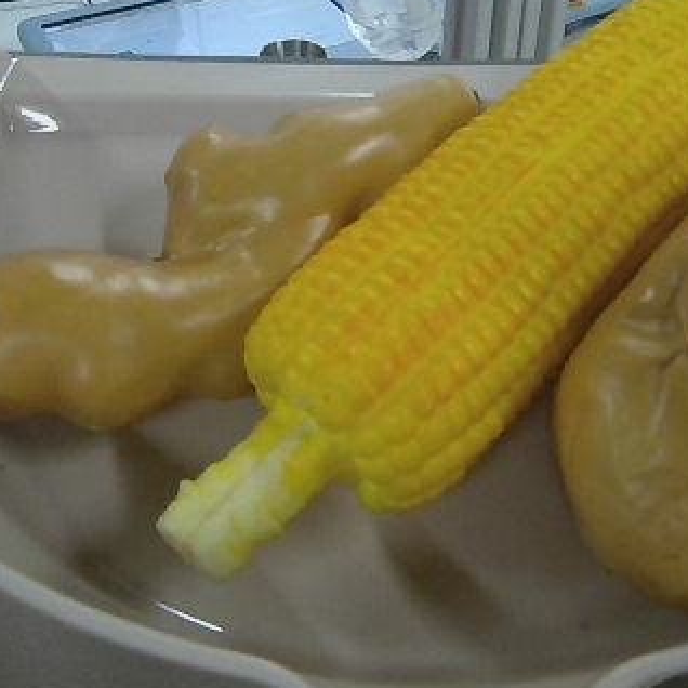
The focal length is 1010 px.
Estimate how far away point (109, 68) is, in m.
0.263
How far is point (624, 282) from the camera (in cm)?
20.0
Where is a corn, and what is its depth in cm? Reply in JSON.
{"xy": [407, 342], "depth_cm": 18.1}
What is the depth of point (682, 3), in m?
0.221
